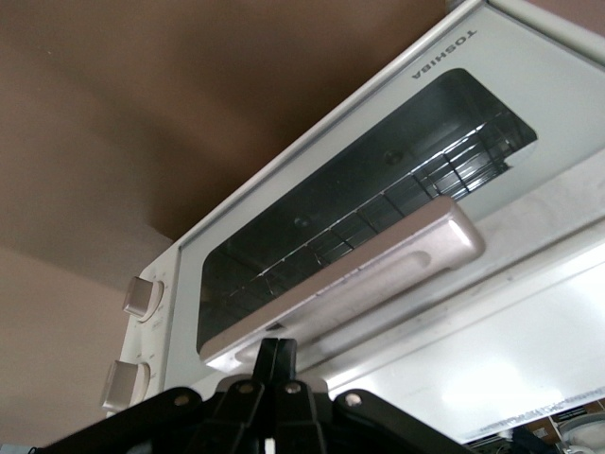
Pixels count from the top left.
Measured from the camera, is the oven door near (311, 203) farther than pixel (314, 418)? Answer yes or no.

Yes

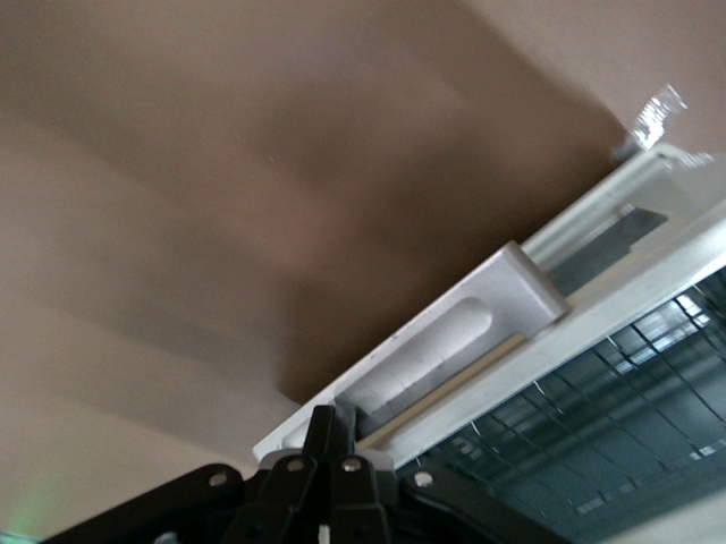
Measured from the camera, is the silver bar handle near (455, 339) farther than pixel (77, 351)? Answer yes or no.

No

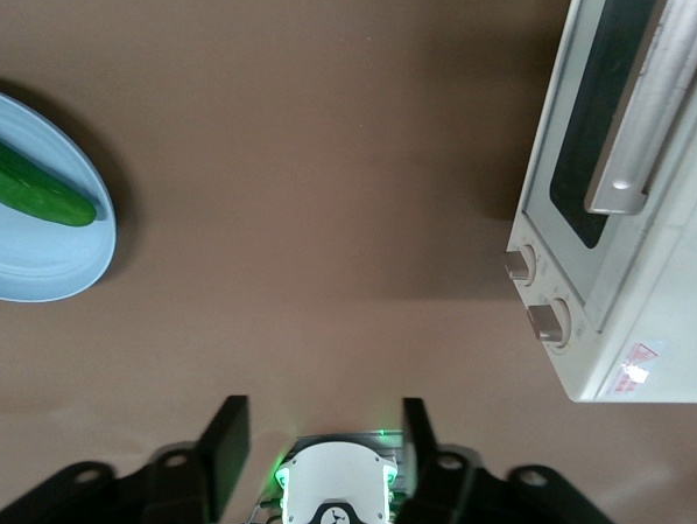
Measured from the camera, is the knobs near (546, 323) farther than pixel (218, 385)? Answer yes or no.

No

